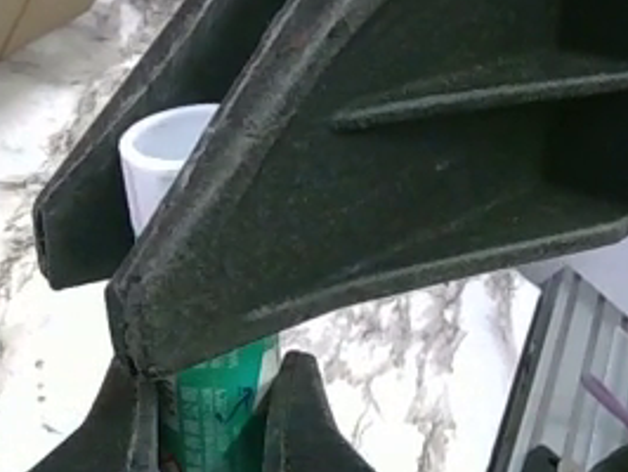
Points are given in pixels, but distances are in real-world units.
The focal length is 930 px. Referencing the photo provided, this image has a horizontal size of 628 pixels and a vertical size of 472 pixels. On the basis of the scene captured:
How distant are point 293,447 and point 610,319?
0.777 meters

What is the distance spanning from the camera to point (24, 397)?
46.9cm

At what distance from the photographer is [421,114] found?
0.395 feet

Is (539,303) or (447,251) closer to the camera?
(447,251)

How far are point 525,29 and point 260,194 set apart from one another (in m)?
0.047

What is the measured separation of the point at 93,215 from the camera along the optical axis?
12.4 centimetres

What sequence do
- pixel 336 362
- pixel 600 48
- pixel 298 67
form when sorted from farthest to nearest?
pixel 336 362, pixel 600 48, pixel 298 67

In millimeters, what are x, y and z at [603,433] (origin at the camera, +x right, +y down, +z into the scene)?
(227, 155, 734)

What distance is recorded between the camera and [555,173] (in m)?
0.143

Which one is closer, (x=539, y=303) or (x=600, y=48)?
(x=600, y=48)

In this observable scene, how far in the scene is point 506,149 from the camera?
0.137 meters

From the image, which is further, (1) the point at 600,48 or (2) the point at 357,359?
(2) the point at 357,359

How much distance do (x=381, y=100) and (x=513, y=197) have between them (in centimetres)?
3.3

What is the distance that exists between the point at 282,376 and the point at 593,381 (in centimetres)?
67.8

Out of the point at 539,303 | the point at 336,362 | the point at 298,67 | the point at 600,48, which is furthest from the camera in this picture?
the point at 539,303

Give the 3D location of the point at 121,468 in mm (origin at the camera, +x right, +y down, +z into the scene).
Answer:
(-20, 24, 95)

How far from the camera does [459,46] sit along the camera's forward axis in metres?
0.124

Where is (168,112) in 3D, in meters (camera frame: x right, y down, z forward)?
(-0.019, -0.016, 0.123)

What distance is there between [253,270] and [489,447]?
572 mm

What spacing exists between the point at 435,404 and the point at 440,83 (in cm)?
54.5

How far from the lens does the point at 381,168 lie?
123mm

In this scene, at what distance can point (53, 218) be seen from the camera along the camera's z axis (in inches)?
4.79

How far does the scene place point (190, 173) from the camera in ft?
0.360
